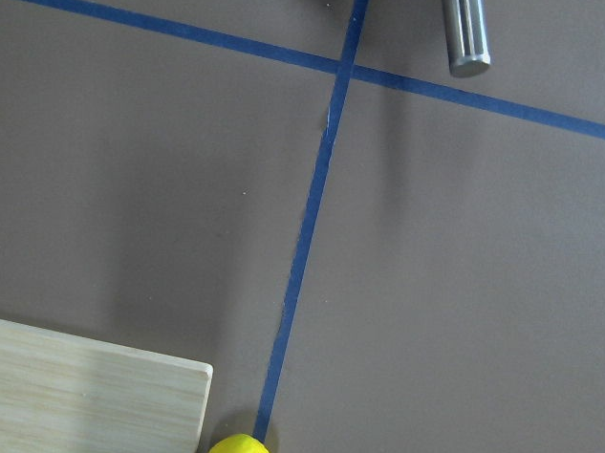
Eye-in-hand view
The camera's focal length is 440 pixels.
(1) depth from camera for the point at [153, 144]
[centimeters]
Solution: 32.7
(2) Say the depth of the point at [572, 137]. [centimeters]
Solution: 33.3
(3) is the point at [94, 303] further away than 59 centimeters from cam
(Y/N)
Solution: N
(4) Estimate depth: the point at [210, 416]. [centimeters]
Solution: 34.0
